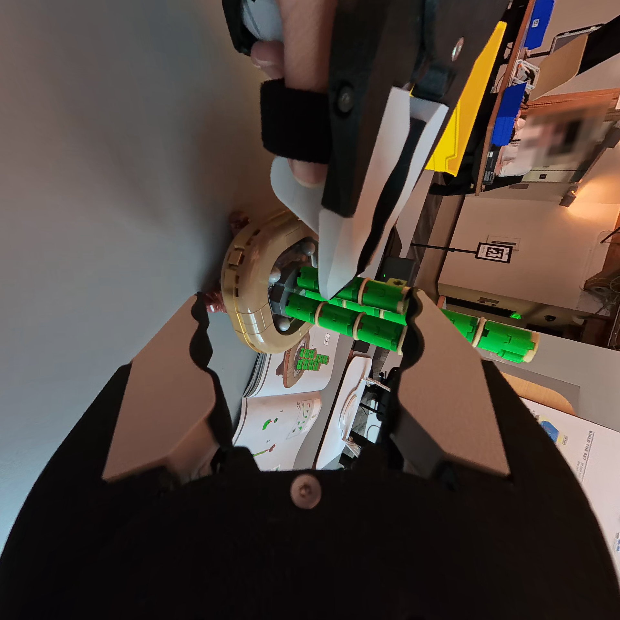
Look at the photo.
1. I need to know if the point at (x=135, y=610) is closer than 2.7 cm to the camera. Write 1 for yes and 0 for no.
0
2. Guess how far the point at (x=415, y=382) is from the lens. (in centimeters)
7.8 cm.
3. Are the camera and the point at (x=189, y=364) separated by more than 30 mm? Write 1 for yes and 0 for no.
1
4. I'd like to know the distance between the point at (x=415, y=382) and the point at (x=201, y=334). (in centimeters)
roughly 7.9 cm
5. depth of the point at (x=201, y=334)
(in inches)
Roughly 4.1 in from the viewpoint.
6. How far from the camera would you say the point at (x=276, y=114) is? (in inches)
Approximately 3.8 in.
